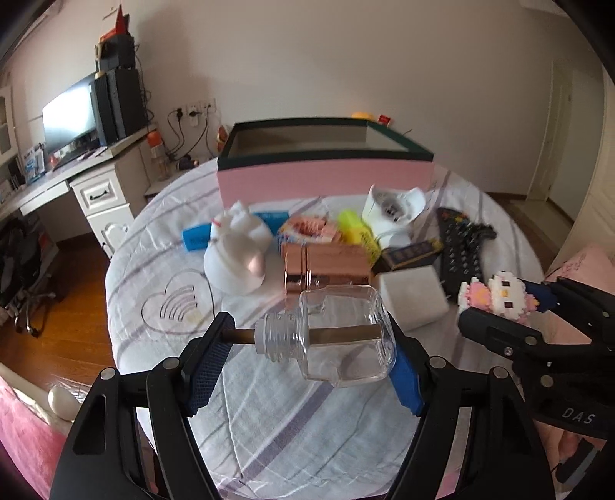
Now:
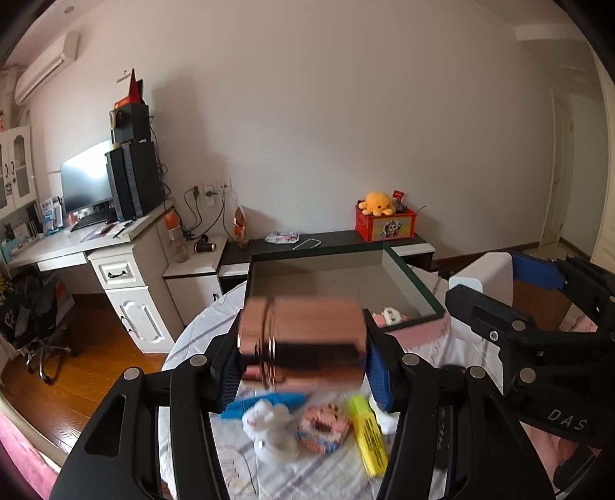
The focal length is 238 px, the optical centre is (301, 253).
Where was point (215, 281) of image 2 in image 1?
hidden
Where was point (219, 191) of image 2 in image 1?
[203, 111]
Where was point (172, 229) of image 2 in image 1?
[154, 146]
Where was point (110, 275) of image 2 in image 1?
[91, 198]
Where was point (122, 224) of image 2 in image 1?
[104, 147]
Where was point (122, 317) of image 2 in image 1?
[103, 244]
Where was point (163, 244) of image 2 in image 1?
[145, 164]
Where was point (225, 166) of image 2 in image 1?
[209, 86]
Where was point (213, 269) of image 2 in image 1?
hidden
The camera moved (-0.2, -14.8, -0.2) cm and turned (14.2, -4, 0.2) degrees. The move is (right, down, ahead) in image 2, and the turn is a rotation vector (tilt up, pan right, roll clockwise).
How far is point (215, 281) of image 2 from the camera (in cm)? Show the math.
Match in image 1: hidden, so can't triangulate
Depth by eye ≈ 109.1 cm
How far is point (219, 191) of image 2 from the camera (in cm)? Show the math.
Match in image 1: (203, 111)
Lens distortion: too large to triangulate
Depth by eye ≈ 127.4 cm
